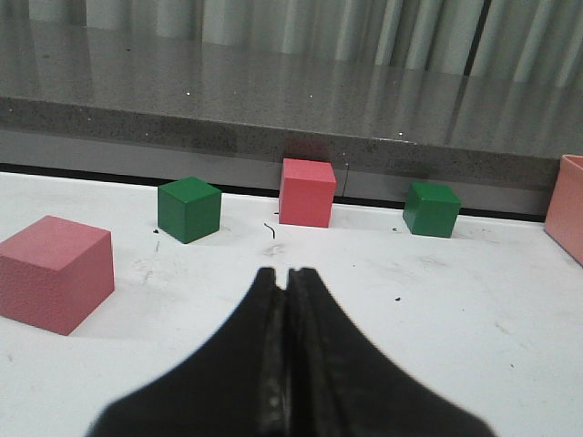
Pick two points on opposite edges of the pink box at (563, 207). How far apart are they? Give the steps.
Physical span ~ 11.3 cm
Endpoints: (563, 156), (563, 247)
Apparent span = 247 - 156 = 91 px
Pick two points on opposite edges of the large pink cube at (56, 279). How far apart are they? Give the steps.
Physical span ~ 9.0 cm
Endpoints: (56, 218), (56, 332)
Apparent span = 332 - 218 = 114 px
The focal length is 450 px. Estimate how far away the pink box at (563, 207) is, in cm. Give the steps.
Distance = focal length * physical span / apparent span = 450 * 11.3 / 91 = 55.9 cm
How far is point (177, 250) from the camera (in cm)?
45.2
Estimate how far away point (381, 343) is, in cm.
36.9
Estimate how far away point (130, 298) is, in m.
0.380
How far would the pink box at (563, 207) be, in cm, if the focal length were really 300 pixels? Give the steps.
Distance = focal length * physical span / apparent span = 300 * 11.3 / 91 = 37.3 cm
